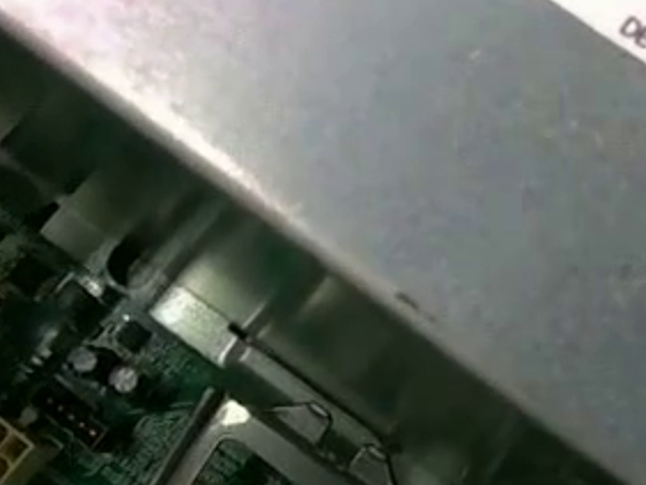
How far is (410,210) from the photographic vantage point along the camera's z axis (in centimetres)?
4.7

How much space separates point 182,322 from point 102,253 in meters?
0.02

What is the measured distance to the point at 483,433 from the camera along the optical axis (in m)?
0.06

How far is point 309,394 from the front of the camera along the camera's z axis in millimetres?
189

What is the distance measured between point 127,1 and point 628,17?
2.7 cm

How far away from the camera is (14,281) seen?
196mm

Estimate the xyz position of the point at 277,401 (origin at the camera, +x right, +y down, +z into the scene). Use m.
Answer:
(-0.009, 0.032, 0.188)

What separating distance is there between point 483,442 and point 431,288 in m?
0.03

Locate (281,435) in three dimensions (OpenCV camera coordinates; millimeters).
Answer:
(-8, 38, 185)

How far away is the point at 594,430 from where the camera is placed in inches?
1.71

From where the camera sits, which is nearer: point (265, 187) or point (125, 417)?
point (265, 187)

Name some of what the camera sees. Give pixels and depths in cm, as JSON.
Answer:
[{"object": "grey power supply box", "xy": [440, 136], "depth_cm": 4.8}]

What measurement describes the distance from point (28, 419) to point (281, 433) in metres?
0.05

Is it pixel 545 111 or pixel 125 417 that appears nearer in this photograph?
pixel 545 111

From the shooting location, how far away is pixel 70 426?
0.19 meters

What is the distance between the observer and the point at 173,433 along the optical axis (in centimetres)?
18.6

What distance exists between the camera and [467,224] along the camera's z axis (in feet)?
0.15
